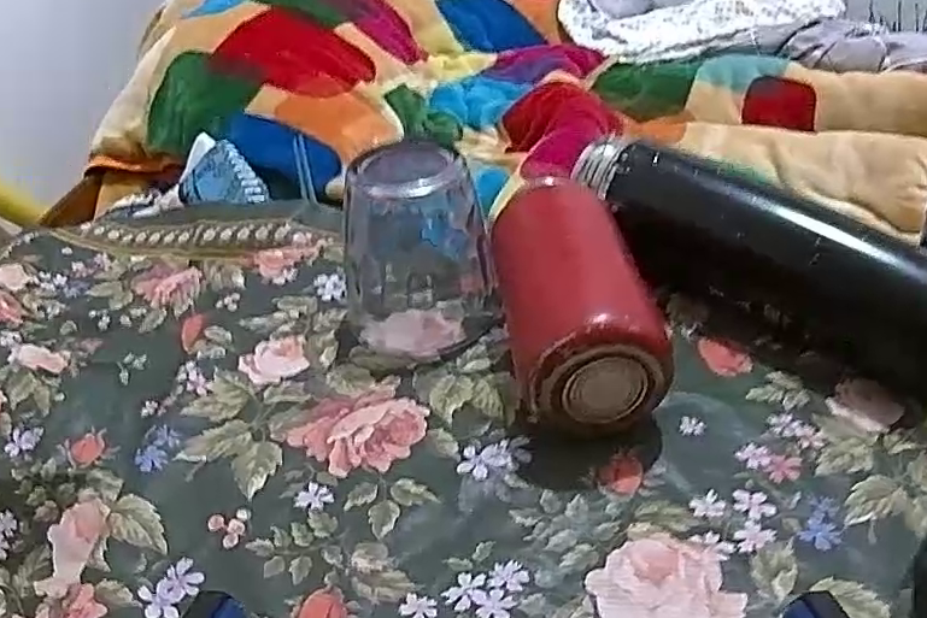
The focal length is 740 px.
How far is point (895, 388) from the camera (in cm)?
29.7
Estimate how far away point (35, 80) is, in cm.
119.4
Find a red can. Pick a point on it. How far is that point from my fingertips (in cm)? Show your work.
Where the fingertips would meet: pixel (515, 596), depth ≈ 13.1 cm
Red can: pixel (585, 319), depth ≈ 25.3 cm
Ahead = object depth - fingertip depth = 25.3 - 13.1 = 12.2 cm
Right of the fingertips ≈ 2.4 cm
Down from the fingertips ≈ -6.3 cm
Total distance = sqrt(ahead^2 + right^2 + down^2) = sqrt(12.2^2 + 2.4^2 + (-6.3)^2) = 13.9 cm
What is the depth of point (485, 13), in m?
0.897
